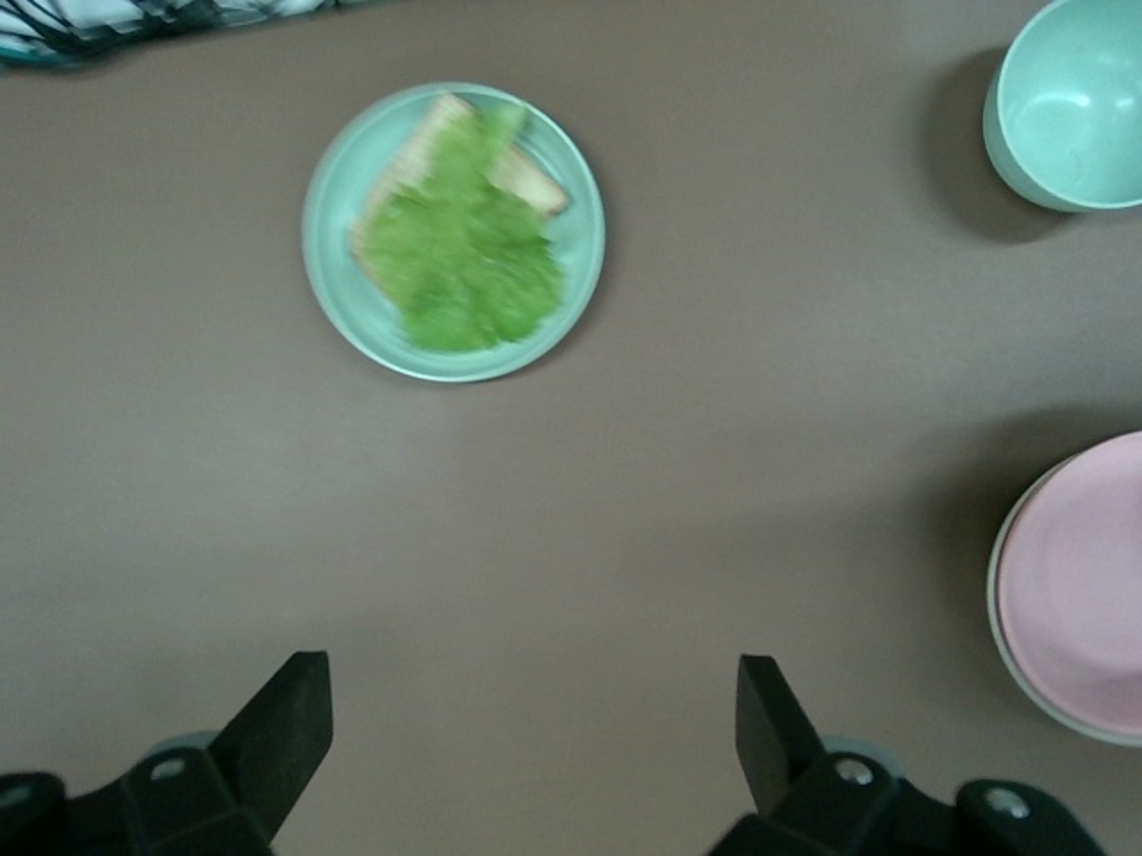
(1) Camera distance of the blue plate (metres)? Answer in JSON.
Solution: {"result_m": 0.469}
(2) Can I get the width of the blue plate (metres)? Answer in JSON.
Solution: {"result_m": 0.201}
